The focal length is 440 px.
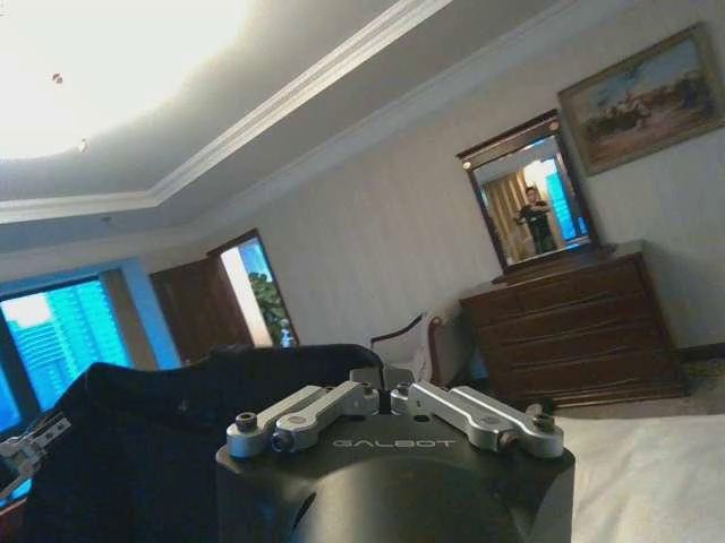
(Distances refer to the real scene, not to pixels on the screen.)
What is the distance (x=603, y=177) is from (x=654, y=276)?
0.73 m

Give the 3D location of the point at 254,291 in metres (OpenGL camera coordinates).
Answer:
(-1.180, -0.180, -5.068)

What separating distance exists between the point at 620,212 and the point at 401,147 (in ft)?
5.49

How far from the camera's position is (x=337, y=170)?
13.181ft

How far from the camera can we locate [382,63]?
2751 mm

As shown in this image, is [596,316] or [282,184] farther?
[282,184]

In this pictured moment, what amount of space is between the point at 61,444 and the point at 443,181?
337.8 centimetres

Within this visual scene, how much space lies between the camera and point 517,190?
3.19 m

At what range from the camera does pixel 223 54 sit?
7.366ft

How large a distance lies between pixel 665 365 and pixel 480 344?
109.0cm

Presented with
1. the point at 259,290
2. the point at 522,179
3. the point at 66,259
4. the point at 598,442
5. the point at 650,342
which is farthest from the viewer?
the point at 259,290

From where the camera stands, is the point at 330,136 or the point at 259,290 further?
the point at 259,290

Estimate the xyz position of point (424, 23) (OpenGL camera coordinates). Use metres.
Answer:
(0.365, 1.393, -2.424)

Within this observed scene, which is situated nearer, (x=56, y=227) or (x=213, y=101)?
(x=213, y=101)

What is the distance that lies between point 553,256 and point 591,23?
59.31 inches

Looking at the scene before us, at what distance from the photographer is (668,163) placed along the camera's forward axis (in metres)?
2.71

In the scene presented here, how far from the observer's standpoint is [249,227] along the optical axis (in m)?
4.80

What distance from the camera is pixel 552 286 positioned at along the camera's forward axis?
2.80 metres

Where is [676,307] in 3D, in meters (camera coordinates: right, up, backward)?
(2.072, -0.205, -2.858)

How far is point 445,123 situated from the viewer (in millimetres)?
3384

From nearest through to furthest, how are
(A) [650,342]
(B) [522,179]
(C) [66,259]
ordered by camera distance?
(A) [650,342]
(B) [522,179]
(C) [66,259]

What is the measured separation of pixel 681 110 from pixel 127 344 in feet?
17.31

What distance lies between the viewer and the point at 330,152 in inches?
157.83
